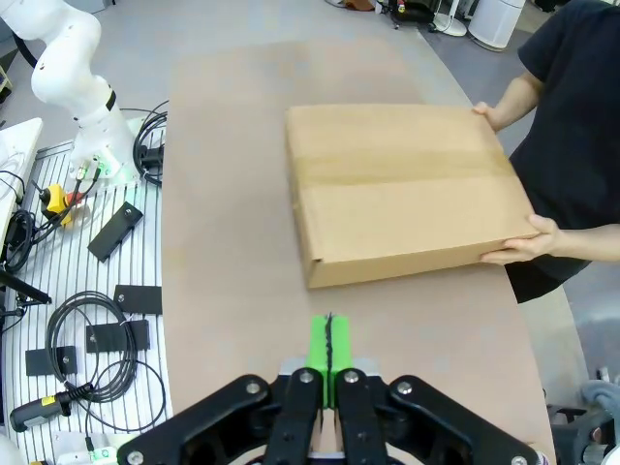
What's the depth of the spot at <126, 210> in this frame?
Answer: 728 mm
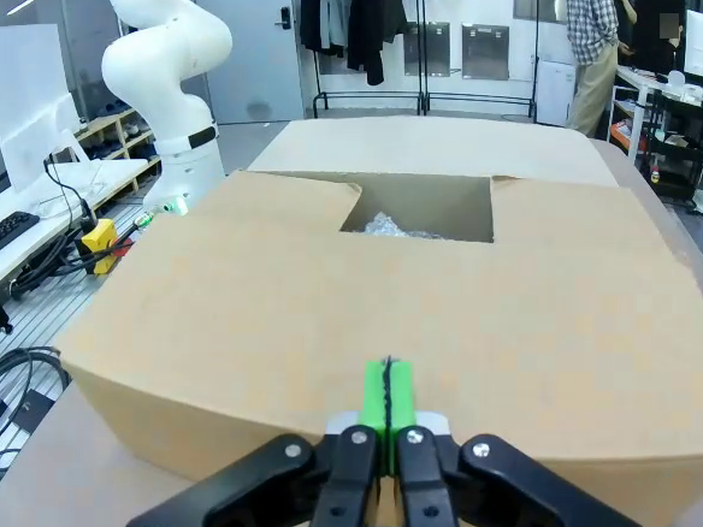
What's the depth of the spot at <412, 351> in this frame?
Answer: 181 mm
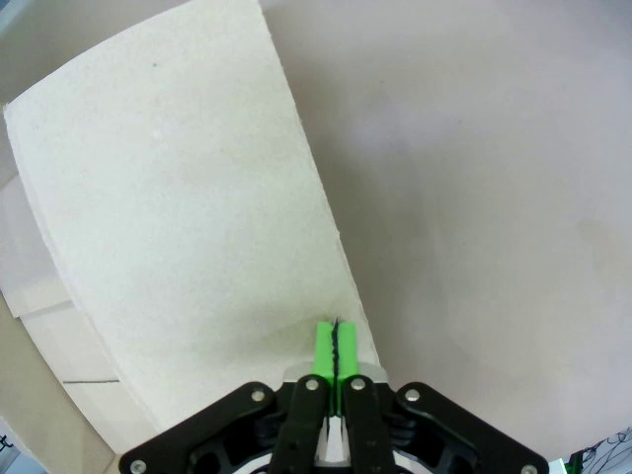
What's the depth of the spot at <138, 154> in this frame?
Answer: 122 mm
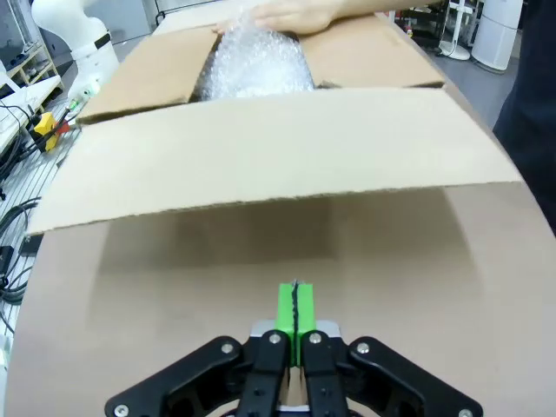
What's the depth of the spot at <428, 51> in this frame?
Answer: 2371 mm
